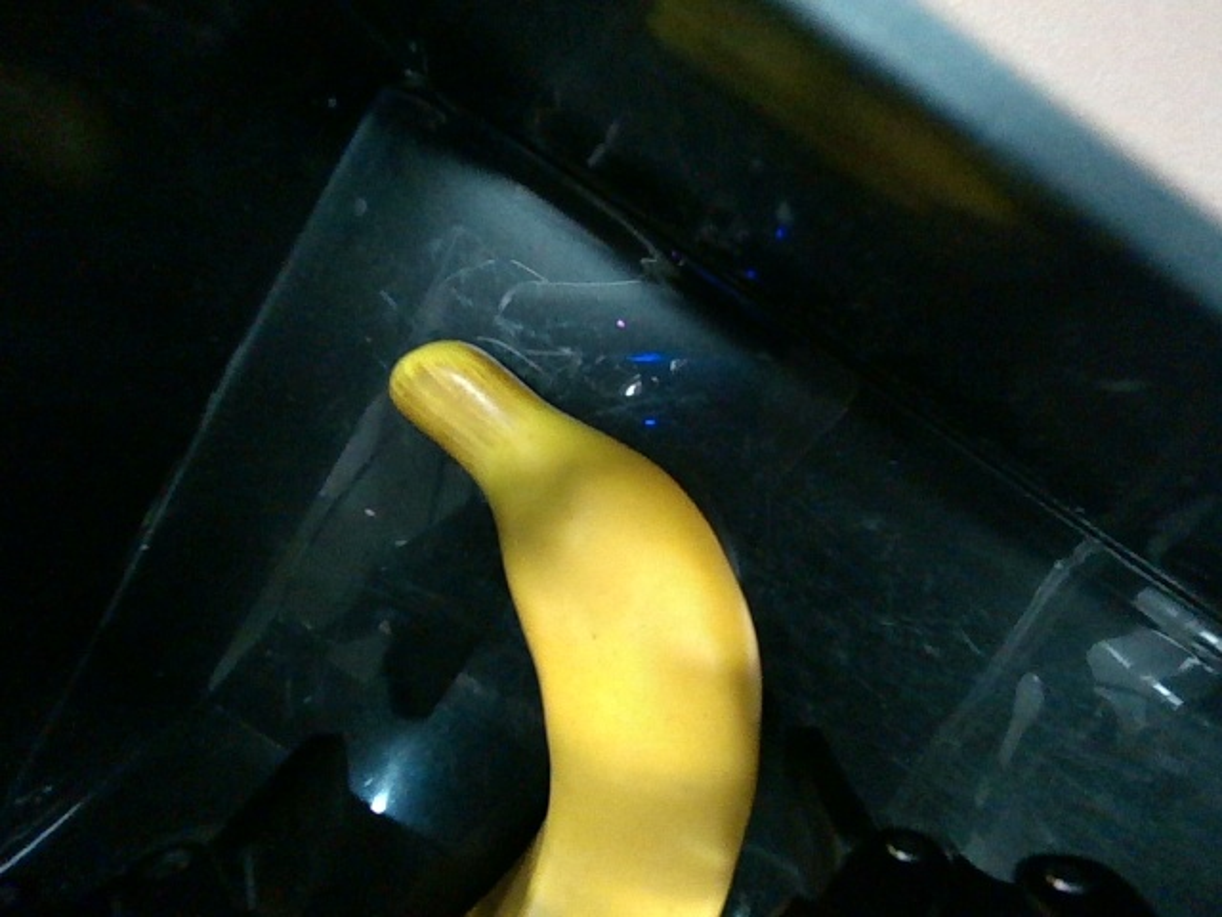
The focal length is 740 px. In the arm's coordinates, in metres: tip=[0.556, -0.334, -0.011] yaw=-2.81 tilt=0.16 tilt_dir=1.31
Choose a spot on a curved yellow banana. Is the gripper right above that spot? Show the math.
Curved yellow banana: at (621, 669)
Where the gripper would land: (570, 746)
Error right in the picture ≈ 0.016 m
Error up in the picture ≈ 0.039 m
Picture right, in the arm's axes = (cos(yaw), sin(yaw)) = (cos(-2.81), sin(-2.81)) = (-0.946, -0.326)
Picture up, in the arm's axes = (-sin(yaw), cos(yaw)) = (0.326, -0.946)
Move = error right * picture right + error up * picture up = 0.016 * (-0.946, -0.326) + 0.039 * (0.326, -0.946) = (-0.002, -0.042) m
New position = tip + move = (0.556, -0.334) + (-0.002, -0.042) = (0.554, -0.376) m
Length of the move = sqrt((-0.002)^2 + (-0.042)^2) = 0.042 m
Lined up (within 0.02 m)? 0.042 >= 0.02, so no
